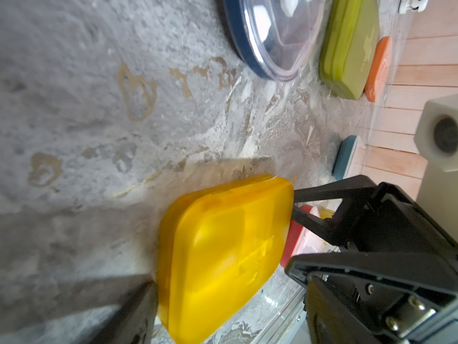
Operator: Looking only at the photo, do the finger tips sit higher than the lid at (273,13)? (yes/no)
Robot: No.
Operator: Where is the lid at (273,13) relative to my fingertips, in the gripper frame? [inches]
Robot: 0.8 in right, 4.2 in up and 2.1 in forward.
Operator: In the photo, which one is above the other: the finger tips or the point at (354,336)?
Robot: The finger tips.
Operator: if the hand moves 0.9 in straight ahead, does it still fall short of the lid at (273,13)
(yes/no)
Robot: Yes.
